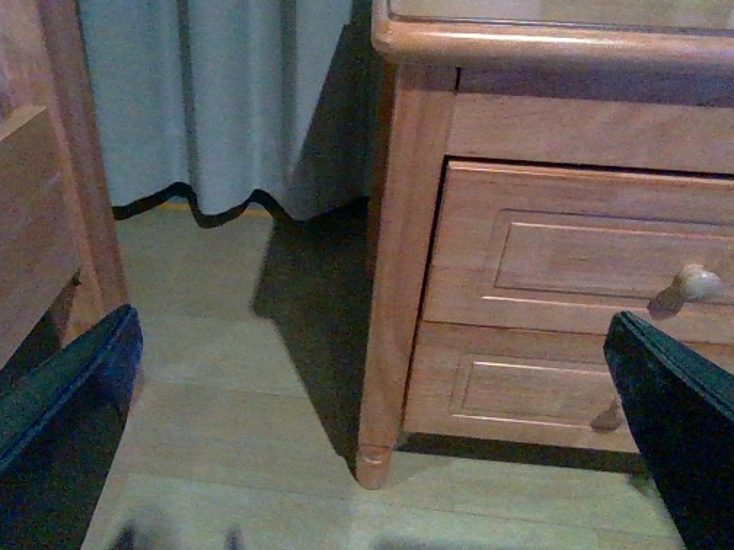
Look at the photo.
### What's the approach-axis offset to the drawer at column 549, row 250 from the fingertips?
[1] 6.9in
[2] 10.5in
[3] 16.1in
[2] 10.5in

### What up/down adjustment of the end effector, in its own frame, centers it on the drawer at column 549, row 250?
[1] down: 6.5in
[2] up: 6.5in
[1] down: 6.5in

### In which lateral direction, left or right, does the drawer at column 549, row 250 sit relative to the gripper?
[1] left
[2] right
[2] right

